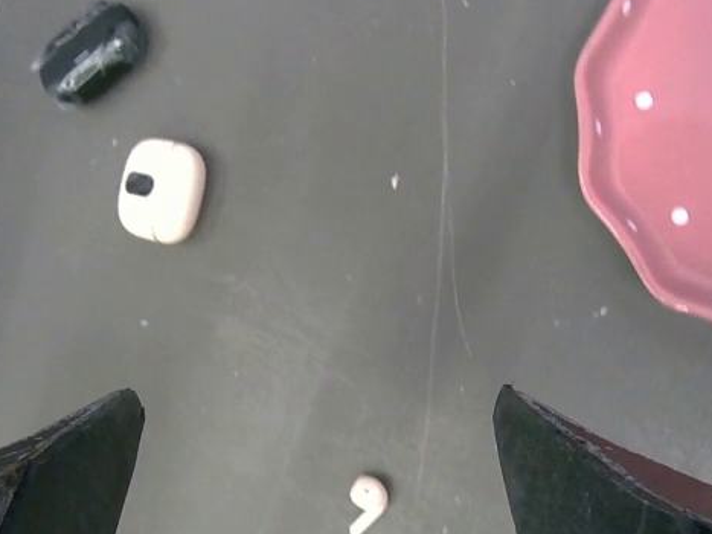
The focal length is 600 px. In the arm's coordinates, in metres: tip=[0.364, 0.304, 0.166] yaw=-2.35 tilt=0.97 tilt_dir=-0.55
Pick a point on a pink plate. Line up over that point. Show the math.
Pink plate: at (700, 64)
Where the gripper would land: (418, 381)
Offset right in the picture ≈ 0.121 m
Offset up in the picture ≈ 0.131 m
Picture right, in the arm's axes = (cos(yaw), sin(yaw)) = (cos(-2.35), sin(-2.35)) = (-0.703, -0.711)
Picture up, in the arm's axes = (-sin(yaw), cos(yaw)) = (0.711, -0.703)
Move = offset right * picture right + offset up * picture up = 0.121 * (-0.703, -0.711) + 0.131 * (0.711, -0.703) = (0.008, -0.178) m
Goal = tip + move = (0.364, 0.304) + (0.008, -0.178) = (0.372, 0.126) m
Distance to move = sqrt(0.008^2 + (-0.178)^2) = 0.178 m
Lined up to begin with (within 0.02 m)? 0.178 >= 0.02, so no
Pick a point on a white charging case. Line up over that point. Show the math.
White charging case: at (165, 176)
Where the gripper would land: (418, 381)
Offset right in the picture ≈ -0.125 m
Offset up in the picture ≈ 0.104 m
Picture right, in the arm's axes = (cos(yaw), sin(yaw)) = (cos(-2.35), sin(-2.35)) = (-0.703, -0.711)
Picture up, in the arm's axes = (-sin(yaw), cos(yaw)) = (0.711, -0.703)
Move = offset right * picture right + offset up * picture up = -0.125 * (-0.703, -0.711) + 0.104 * (0.711, -0.703) = (0.162, 0.016) m
Goal = tip + move = (0.364, 0.304) + (0.162, 0.016) = (0.526, 0.320) m
Distance to move = sqrt(0.162^2 + 0.016^2) = 0.163 m
Lined up to begin with (within 0.02 m)? 0.163 >= 0.02, so no
